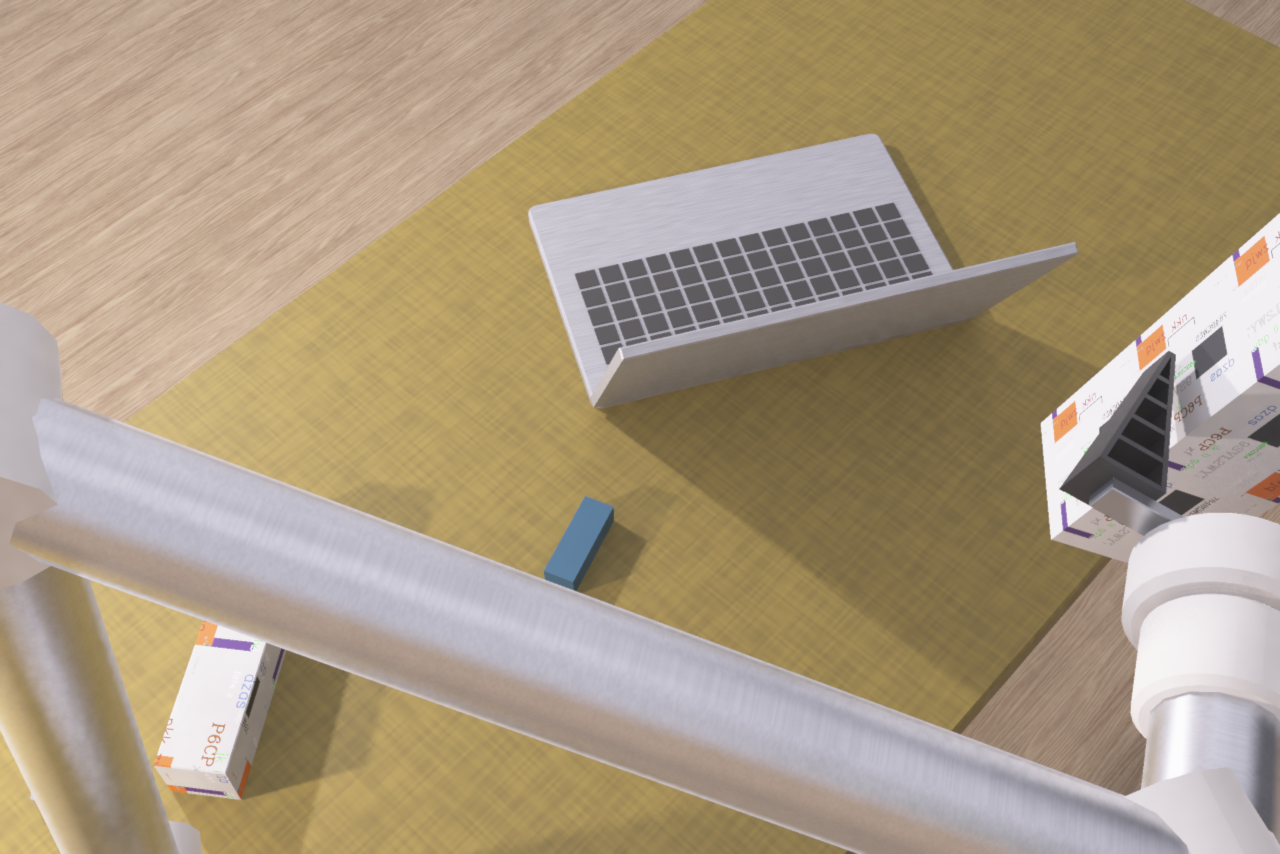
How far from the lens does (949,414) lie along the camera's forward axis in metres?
1.074

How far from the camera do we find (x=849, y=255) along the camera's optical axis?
1148 millimetres

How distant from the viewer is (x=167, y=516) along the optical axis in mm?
439

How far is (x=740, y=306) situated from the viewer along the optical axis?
44.09 inches

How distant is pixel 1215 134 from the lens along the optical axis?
1.240m

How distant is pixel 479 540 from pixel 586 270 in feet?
0.805

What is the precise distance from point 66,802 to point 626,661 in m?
0.282

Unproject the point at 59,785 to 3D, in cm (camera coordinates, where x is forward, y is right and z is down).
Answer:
(59.1, -23.2, 14.3)

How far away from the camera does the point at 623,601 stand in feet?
3.237

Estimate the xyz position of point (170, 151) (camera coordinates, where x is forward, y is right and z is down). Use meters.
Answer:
(2.190, -0.694, -0.407)

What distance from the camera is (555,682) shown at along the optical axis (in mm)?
455

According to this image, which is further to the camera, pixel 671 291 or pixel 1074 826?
pixel 671 291

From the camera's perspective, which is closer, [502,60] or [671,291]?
[671,291]

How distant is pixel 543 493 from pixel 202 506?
598 millimetres

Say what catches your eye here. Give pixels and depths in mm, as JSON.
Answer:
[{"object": "block", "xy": [580, 544], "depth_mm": 992}]

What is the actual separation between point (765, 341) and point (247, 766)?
1.383 ft

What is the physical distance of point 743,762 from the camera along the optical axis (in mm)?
465

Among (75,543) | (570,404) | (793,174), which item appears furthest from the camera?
(793,174)
